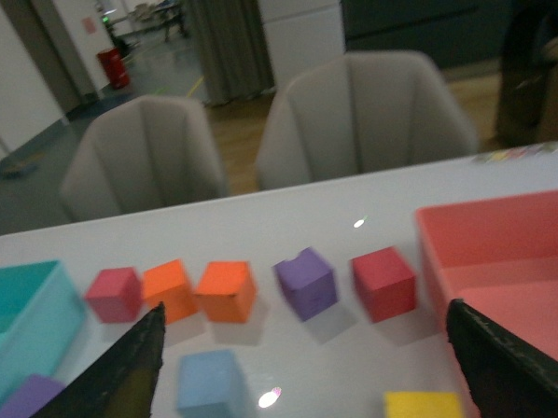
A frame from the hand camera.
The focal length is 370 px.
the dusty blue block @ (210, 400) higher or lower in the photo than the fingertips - lower
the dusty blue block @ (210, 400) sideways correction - left by 58mm
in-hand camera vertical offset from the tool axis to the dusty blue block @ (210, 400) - down by 261mm
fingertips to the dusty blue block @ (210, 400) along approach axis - 155mm
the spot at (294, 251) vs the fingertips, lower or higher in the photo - higher
